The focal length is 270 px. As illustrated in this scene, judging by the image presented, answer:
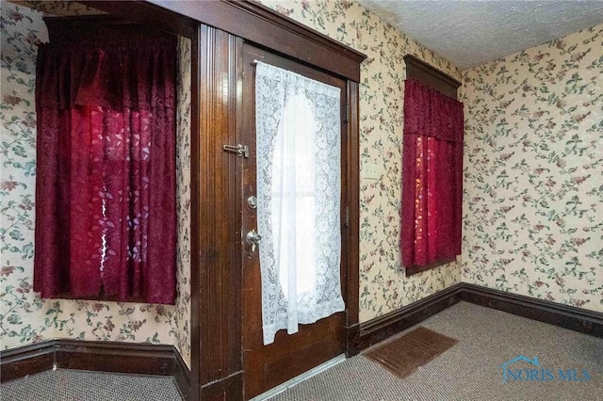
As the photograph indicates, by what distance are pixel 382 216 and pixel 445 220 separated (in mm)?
866

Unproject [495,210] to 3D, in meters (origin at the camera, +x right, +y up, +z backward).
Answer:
(1.89, -0.10, -2.65)

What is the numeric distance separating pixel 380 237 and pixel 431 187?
73cm

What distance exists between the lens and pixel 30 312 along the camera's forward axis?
1.63 metres

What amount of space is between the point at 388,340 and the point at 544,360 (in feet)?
3.18

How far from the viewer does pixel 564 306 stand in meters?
2.25

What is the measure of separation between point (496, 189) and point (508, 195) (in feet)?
0.36

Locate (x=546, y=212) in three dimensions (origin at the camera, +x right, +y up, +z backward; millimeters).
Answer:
(2118, -102, -2344)

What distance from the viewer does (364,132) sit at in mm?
1908

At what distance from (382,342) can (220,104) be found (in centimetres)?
194

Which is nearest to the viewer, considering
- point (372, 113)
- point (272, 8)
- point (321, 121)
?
point (272, 8)

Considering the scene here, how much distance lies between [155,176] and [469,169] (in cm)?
288

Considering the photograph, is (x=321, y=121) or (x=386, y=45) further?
(x=386, y=45)

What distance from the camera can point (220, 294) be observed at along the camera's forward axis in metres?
1.29

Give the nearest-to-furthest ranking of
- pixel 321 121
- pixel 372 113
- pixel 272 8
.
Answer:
1. pixel 272 8
2. pixel 321 121
3. pixel 372 113

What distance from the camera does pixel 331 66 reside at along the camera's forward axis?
1.69 meters

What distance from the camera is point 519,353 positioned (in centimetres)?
187

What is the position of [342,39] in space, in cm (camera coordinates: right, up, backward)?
(26, 104, -175)

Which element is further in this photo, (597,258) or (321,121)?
(597,258)

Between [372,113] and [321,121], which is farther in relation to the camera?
[372,113]

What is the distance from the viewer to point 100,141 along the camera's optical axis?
1.55 m

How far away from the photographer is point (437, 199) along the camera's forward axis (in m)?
2.46

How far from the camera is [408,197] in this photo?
2.20 meters
